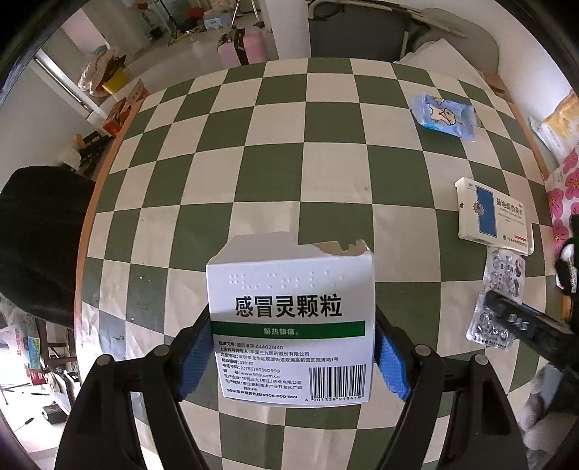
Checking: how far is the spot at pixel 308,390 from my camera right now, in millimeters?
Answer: 84 mm
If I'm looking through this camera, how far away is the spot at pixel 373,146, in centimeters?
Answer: 22.5 cm
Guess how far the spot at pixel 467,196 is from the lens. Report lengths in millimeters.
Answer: 180 mm
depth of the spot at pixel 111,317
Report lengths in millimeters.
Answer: 223 mm
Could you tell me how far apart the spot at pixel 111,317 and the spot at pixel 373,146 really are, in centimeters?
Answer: 40.6 cm
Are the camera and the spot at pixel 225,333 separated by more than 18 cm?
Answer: nope
